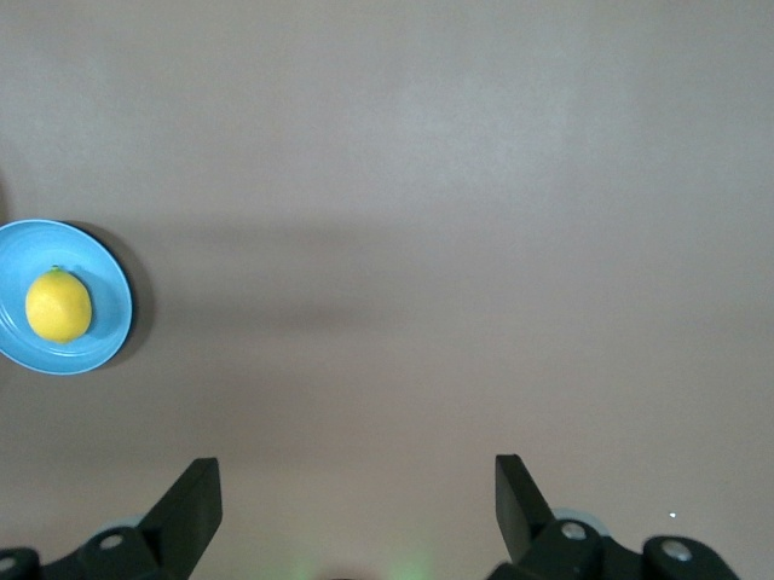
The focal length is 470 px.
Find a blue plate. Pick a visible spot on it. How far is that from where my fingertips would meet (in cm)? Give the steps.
Where the fingertips would meet: pixel (359, 462), depth ≈ 16.4 cm
Blue plate: pixel (110, 301), depth ≈ 59.2 cm
Forward = object depth - fingertip depth = 59.2 - 16.4 = 42.8 cm
Right of the fingertips ≈ -34.5 cm
Down from the fingertips ≈ -4.8 cm
Straight-line distance = √(forward² + right² + down²) = √(42.8² + (-34.5)² + (-4.8)²) = 55.2 cm
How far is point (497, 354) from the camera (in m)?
0.621
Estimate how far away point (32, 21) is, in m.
0.521
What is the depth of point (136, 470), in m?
0.665
